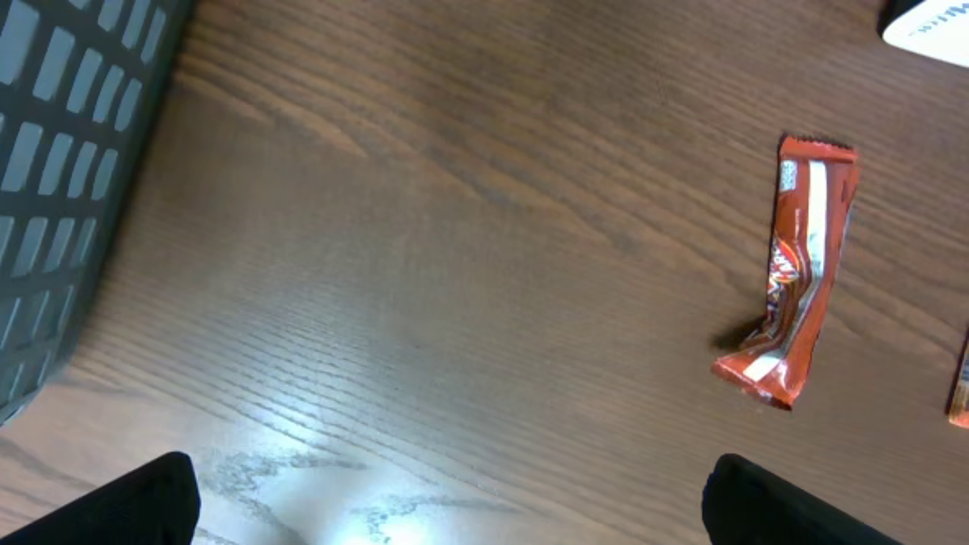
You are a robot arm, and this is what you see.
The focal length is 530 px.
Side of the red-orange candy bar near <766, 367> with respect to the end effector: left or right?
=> right
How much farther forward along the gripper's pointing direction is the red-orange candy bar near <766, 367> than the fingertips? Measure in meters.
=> 0.20 meters
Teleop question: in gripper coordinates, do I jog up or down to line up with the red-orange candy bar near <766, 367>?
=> down
